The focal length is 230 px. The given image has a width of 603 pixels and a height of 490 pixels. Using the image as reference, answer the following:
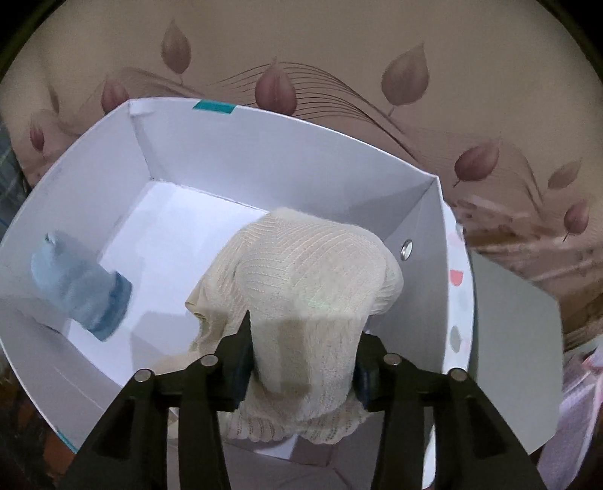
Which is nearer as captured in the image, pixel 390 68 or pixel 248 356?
pixel 248 356

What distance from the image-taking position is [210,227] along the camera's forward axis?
0.731 feet

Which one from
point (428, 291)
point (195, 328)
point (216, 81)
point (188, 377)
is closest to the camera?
point (188, 377)

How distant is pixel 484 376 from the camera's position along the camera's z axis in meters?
0.219

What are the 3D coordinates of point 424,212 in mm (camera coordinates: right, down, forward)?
(94, -33, 156)

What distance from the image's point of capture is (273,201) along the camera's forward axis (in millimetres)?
225

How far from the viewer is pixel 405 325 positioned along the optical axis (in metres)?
0.133

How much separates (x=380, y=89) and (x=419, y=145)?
9.9cm

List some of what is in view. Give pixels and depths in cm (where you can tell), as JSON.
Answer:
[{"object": "rolled light-blue garment", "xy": [83, 290]}, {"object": "white cardboard box", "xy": [283, 151], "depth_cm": 17.3}]

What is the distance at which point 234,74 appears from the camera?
8.84 inches

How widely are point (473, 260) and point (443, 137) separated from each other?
20.8 cm

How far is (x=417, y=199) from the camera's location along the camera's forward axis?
0.558 ft

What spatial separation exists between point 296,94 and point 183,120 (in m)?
0.154

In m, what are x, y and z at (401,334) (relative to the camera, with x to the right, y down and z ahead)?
(0.065, 0.050, 0.133)

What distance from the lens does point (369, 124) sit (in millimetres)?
264

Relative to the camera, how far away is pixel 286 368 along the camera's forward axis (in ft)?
0.277

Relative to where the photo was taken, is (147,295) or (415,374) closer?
(415,374)

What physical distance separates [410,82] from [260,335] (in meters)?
0.286
